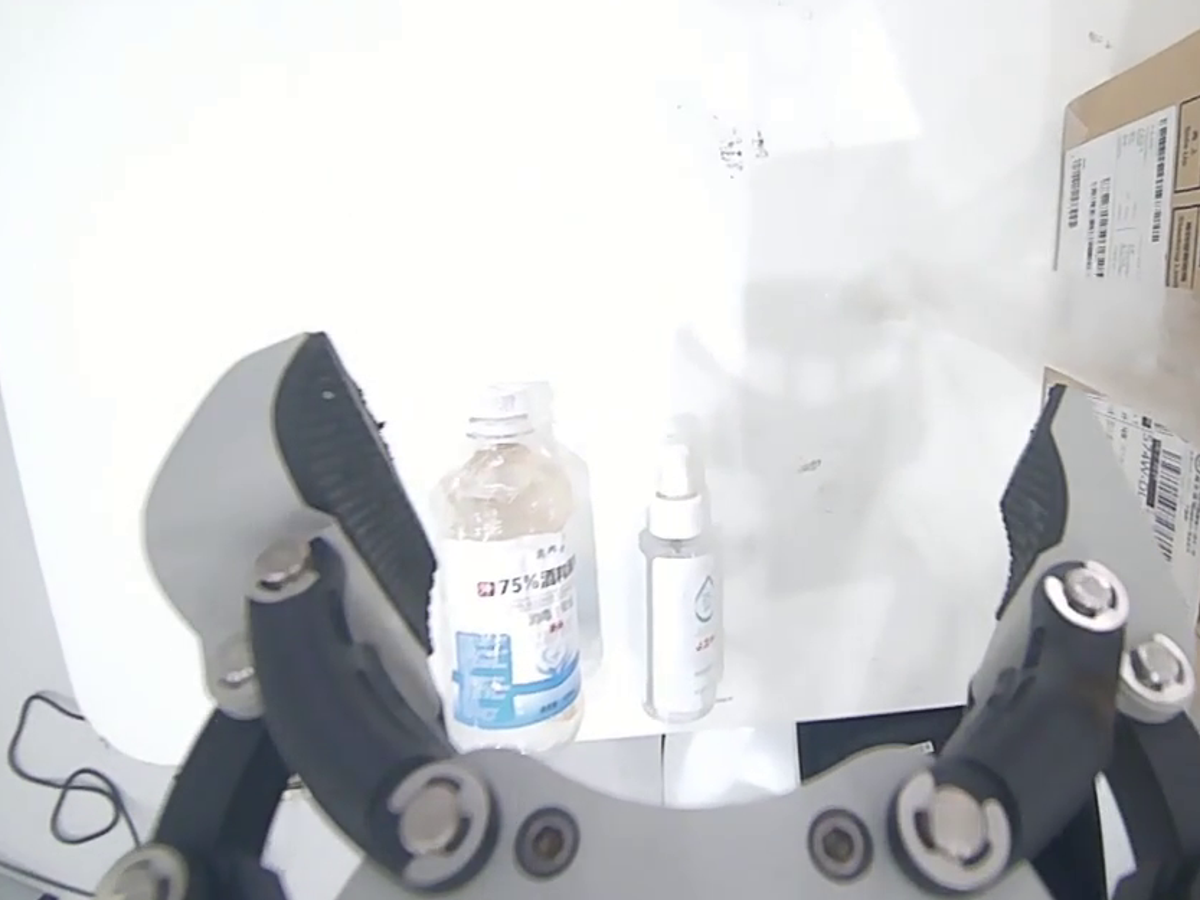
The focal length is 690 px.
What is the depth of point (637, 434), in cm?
36.1
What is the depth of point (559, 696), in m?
0.323
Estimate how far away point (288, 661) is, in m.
0.075
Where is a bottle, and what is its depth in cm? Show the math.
Location: (676, 543)
Endpoints: (679, 436), (684, 721)
Size in pixels = √((684 - 679)² + (721 - 436)²) = 285 px
Actual size ≈ 14.4 cm
Distance = focal length × actual size / size in pixels = 690 × 14.4 / 285 = 34.9 cm
